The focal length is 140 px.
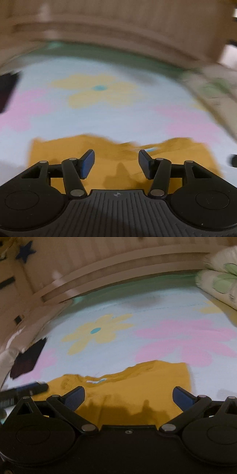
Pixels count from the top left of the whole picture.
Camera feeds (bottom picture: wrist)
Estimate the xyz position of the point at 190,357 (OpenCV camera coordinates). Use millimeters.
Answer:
(171, 4, 291)

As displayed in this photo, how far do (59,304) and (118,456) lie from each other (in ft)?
3.98

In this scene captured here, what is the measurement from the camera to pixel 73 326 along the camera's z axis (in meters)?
0.68

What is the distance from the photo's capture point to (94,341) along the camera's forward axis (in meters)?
0.49

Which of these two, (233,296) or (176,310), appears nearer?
(233,296)

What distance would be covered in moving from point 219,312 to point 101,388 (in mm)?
473

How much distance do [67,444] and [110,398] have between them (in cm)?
23.8

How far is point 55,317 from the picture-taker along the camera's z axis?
0.94 m

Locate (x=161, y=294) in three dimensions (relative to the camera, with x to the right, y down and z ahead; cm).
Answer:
(21.7, -31.6, 62.6)

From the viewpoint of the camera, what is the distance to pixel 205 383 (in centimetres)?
22.8

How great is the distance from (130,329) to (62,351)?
0.28 m

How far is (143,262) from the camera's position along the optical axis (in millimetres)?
827

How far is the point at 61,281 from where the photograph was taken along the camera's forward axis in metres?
0.97

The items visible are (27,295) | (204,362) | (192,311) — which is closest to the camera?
(204,362)

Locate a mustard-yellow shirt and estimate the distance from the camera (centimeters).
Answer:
(137,388), 27.3 centimeters

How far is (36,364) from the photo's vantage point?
53.5 cm

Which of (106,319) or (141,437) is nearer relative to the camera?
(141,437)

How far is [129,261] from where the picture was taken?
83.4cm
